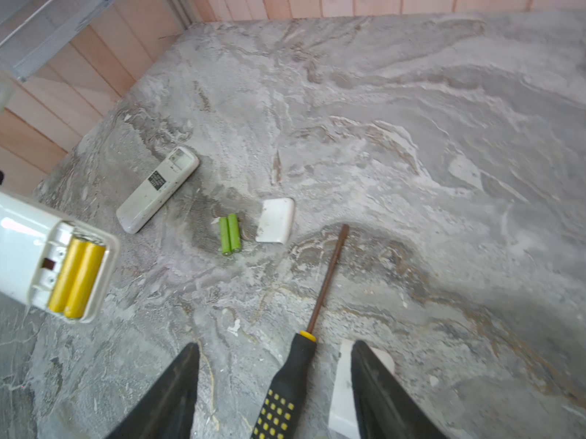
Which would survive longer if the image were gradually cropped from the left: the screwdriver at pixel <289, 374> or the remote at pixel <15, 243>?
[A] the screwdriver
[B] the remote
A

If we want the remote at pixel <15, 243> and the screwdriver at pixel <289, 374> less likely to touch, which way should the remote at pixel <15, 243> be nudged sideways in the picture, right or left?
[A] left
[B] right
A

